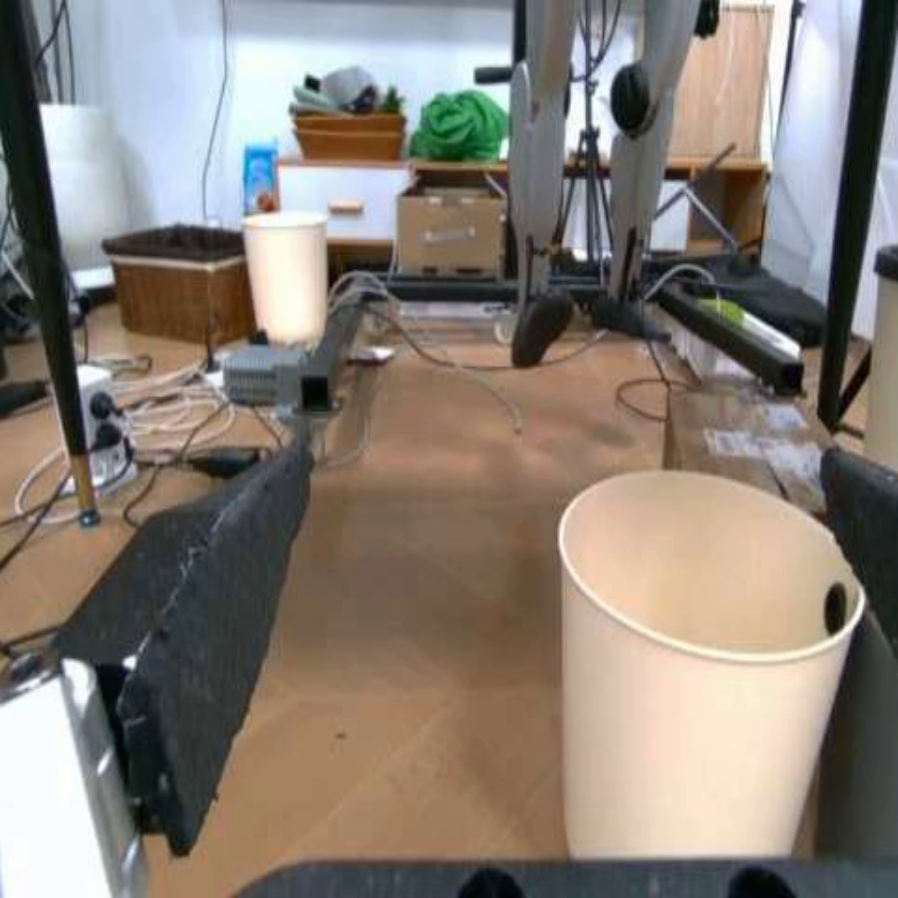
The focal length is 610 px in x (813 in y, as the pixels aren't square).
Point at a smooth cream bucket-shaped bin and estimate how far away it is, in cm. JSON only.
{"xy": [702, 655], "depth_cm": 37.7}
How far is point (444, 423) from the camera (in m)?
1.399
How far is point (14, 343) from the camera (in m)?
1.760
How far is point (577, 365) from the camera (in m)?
1.765
